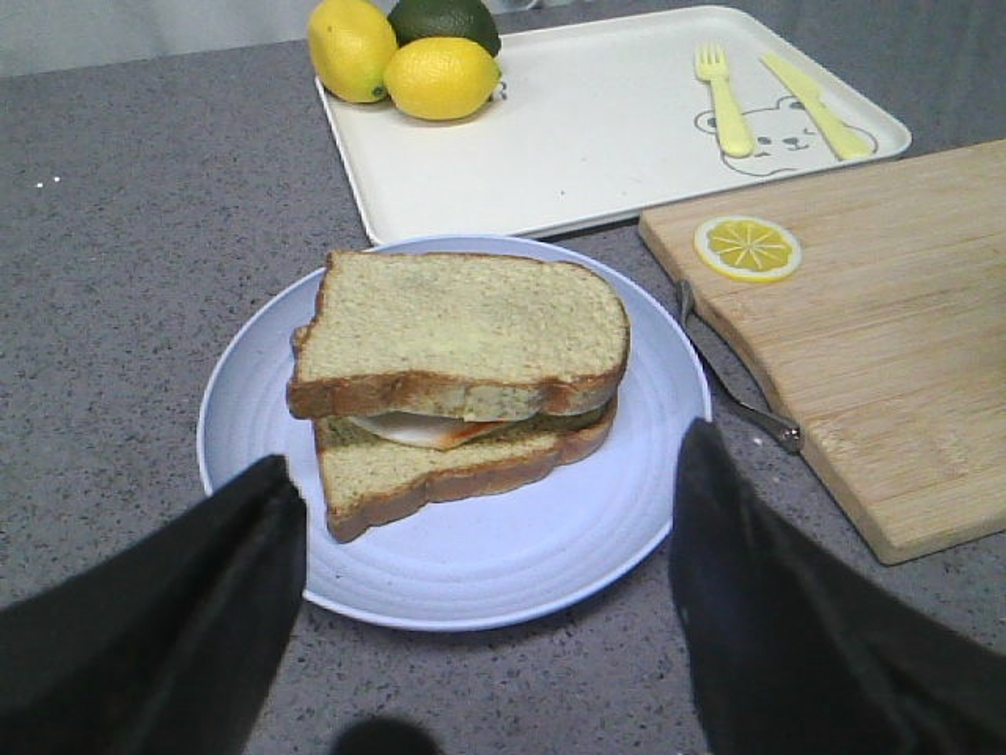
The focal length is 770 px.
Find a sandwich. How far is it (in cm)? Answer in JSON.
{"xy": [459, 373], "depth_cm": 30.6}
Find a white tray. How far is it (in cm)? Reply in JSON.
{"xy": [594, 137], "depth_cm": 55.3}
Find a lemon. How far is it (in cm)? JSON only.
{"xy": [351, 35], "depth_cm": 55.0}
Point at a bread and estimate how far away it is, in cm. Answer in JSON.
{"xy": [379, 480], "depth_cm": 32.0}
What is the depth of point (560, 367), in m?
0.32
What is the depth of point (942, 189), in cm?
47.4
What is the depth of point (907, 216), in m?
0.46
